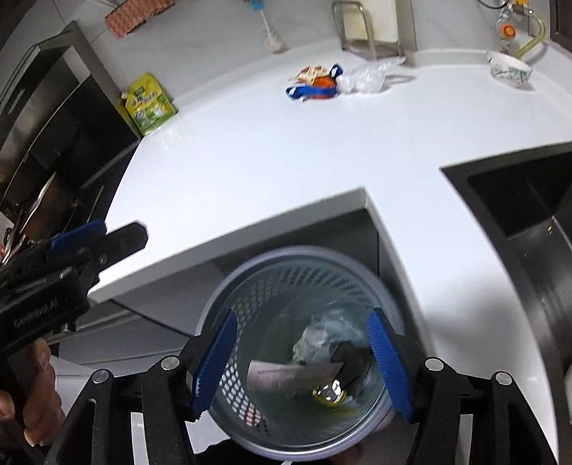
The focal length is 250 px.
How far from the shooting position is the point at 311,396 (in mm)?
421

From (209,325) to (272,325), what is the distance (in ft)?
0.48

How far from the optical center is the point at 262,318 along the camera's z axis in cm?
40.5

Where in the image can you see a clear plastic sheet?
[330,332]

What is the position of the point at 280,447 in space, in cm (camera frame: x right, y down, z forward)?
(-1.1, 23.2, 20.2)

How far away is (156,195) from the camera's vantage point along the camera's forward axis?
0.41m

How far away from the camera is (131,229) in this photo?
5.19 inches

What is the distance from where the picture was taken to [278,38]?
1.863ft

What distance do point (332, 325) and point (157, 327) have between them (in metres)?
0.42

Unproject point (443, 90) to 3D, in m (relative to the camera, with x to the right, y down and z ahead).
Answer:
(0.284, -0.275, 0.350)

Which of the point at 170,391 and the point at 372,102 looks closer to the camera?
the point at 170,391

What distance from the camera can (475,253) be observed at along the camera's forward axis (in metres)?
0.18

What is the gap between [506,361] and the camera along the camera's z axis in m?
0.12

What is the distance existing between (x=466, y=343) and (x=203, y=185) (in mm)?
384

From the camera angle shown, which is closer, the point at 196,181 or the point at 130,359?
the point at 196,181

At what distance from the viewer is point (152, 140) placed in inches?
24.11

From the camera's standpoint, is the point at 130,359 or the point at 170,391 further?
the point at 130,359

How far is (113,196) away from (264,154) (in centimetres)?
41.1
